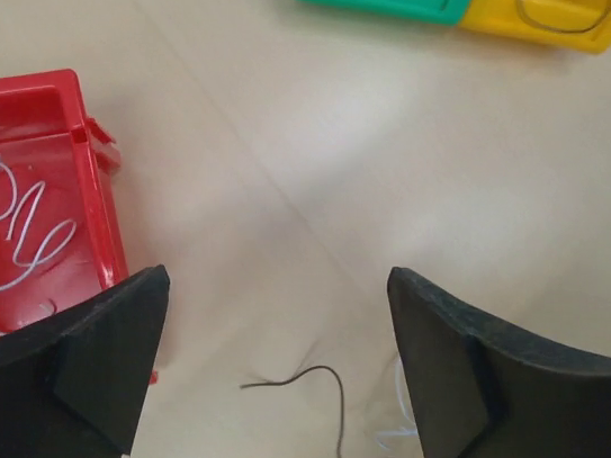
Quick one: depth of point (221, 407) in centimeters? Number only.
30.2
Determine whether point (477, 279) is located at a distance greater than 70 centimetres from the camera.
no
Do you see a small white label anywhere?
no
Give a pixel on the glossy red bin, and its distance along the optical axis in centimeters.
(100, 210), 21.8 centimetres
